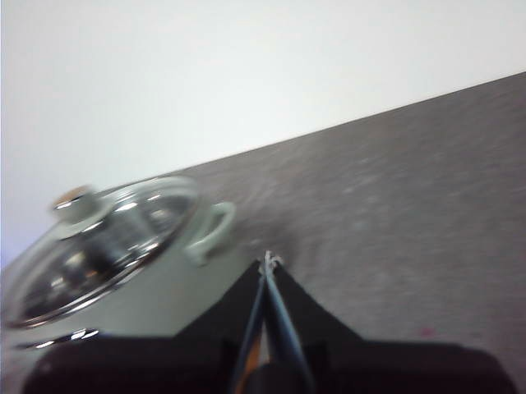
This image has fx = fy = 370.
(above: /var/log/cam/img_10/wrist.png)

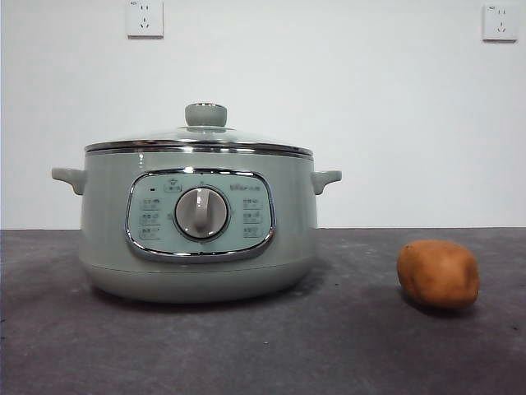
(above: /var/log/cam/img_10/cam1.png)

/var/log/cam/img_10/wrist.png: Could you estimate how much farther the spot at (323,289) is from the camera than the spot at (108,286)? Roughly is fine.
93 mm.
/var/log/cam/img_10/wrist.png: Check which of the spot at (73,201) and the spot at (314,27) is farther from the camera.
The spot at (314,27).
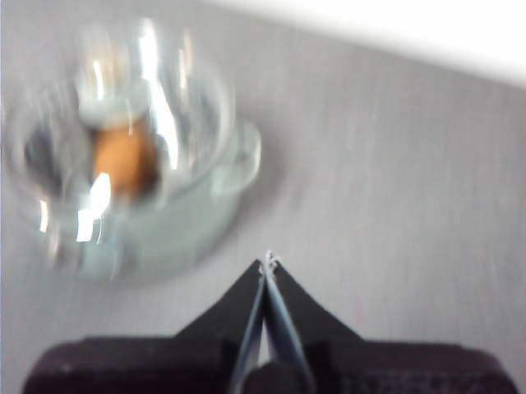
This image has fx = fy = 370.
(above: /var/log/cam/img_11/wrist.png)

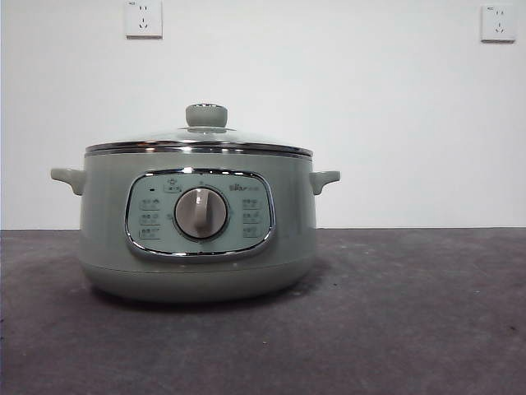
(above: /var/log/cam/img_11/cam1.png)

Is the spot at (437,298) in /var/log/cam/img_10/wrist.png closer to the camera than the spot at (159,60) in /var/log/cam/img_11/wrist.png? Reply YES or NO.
YES.
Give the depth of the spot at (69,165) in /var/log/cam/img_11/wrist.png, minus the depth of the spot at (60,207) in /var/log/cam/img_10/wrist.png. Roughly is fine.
74 mm.
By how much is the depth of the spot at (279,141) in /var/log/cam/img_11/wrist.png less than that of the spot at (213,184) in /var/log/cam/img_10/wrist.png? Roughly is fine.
220 mm.
